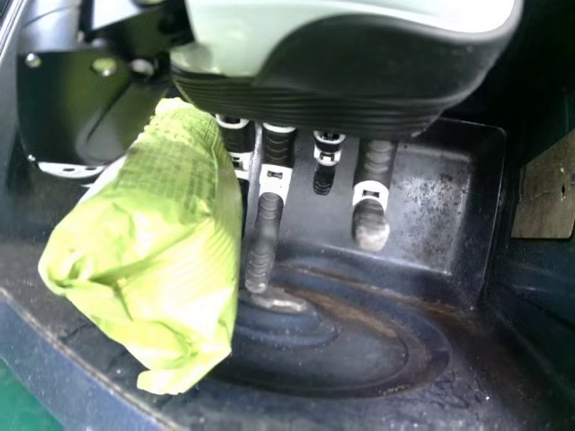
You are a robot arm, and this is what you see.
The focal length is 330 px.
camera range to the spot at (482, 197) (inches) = 12
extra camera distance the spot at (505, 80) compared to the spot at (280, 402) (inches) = 4
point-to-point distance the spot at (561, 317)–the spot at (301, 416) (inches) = 5
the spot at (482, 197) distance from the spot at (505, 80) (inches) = 5
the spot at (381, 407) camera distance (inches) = 4
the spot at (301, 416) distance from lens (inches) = 3
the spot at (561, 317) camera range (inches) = 4
